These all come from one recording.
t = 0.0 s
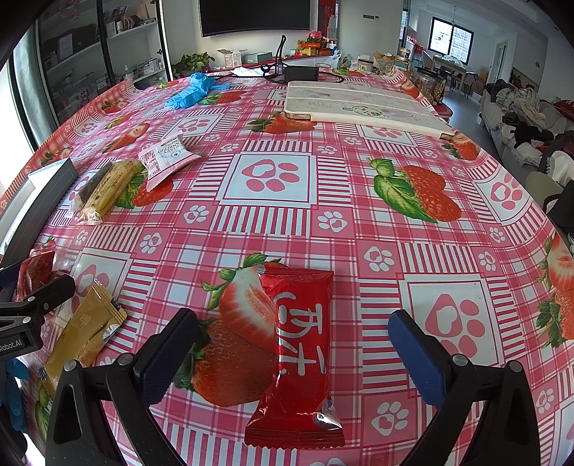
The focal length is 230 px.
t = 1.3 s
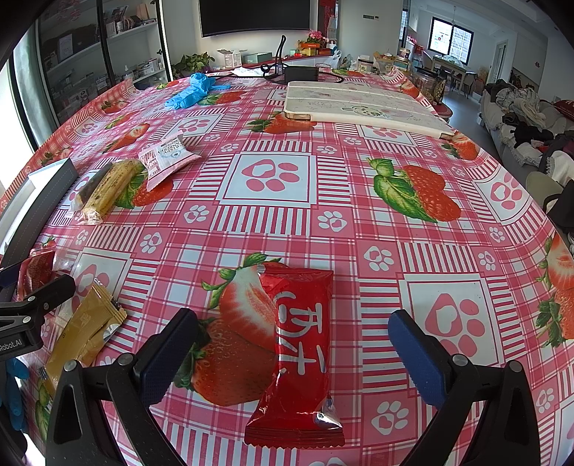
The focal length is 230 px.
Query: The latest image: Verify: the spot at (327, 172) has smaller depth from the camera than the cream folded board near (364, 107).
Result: yes
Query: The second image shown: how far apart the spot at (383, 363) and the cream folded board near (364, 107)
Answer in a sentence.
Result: The distance separating the spot at (383, 363) and the cream folded board near (364, 107) is roughly 30.5 centimetres.
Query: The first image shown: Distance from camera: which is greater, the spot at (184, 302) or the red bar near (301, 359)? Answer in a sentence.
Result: When the spot at (184, 302) and the red bar near (301, 359) are compared by camera distance, the farther is the spot at (184, 302).
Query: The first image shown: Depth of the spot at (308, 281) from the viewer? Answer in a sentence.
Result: From the lens, the spot at (308, 281) is about 10.9 centimetres away.
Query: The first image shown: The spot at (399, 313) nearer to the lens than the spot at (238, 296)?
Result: yes
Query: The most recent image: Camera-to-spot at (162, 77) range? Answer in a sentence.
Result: The depth of the spot at (162, 77) is 128.8 centimetres.
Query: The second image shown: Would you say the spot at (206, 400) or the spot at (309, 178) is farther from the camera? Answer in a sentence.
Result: In terms of distance to the camera, between the spot at (206, 400) and the spot at (309, 178) the larger belongs to the spot at (309, 178).
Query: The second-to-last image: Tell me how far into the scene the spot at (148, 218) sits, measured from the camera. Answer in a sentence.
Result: The range from the camera to the spot at (148, 218) is 15.9 centimetres.
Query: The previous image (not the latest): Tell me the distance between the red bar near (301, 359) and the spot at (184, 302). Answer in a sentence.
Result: In the real scene, the red bar near (301, 359) and the spot at (184, 302) are separated by 7.5 centimetres, point to point.
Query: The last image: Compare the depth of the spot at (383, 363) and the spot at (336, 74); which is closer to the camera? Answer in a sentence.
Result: Between the spot at (383, 363) and the spot at (336, 74), the one that comes first in depth is the spot at (383, 363).
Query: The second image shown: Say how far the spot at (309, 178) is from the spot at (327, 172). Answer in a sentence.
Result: As the crow flies, the spot at (309, 178) to the spot at (327, 172) is 1.8 centimetres.
